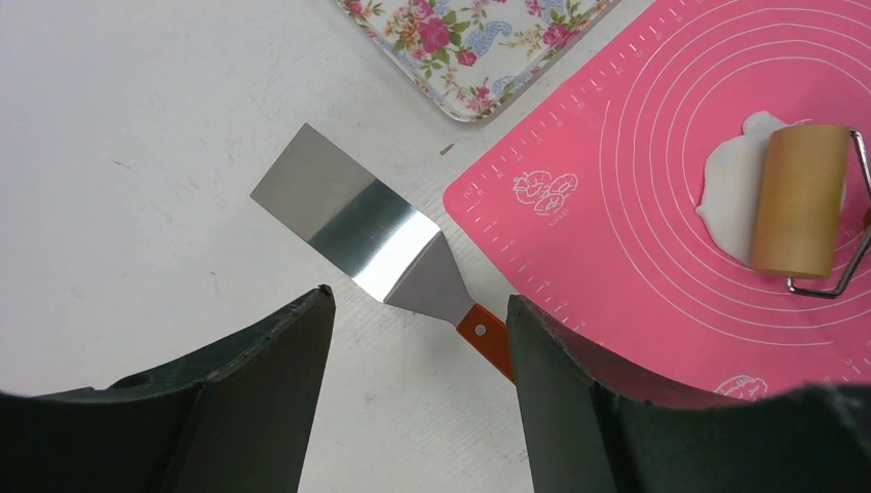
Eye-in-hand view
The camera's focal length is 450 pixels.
The orange handle near x=482, y=329 is the target; the vertical direction the floral tray near x=469, y=46 needs to travel in the image is down.
Considering only the image's vertical axis, the way the spatula near x=352, y=218 lies from the orange handle near x=482, y=329 is up.
In the image, the sideways direction away from the floral tray near x=469, y=46 for the gripper is left.
The correct sideways move for the gripper to avoid the spatula near x=352, y=218 is to the right.
From the orange handle near x=482, y=329, the jaws are off to the left as seen in the photo.
